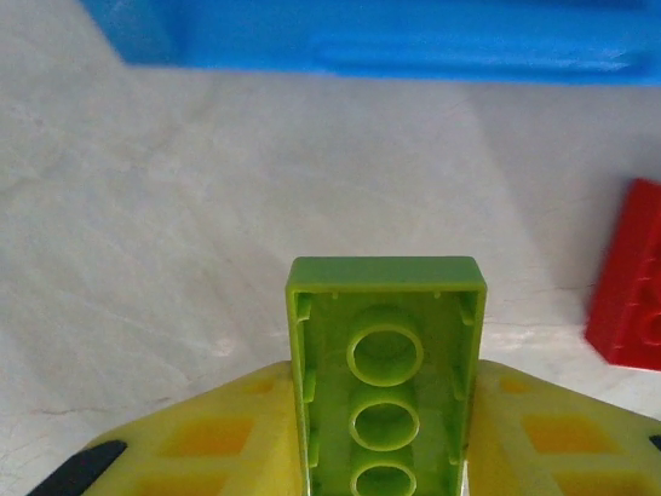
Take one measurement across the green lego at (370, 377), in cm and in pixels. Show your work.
True size ~ 3.0 cm
Opposite edges: (293, 377), (473, 377)
Size in pixels = 473 - 293 = 180 px
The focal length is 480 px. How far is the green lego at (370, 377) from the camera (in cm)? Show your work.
Depth = focal length * true size / size in pixels = 480 * 3.0 / 180 = 8.0 cm
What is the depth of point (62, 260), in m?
0.16
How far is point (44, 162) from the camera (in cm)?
15.2
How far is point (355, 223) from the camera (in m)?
0.17
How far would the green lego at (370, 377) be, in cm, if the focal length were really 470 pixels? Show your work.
Depth = focal length * true size / size in pixels = 470 * 3.0 / 180 = 7.8 cm
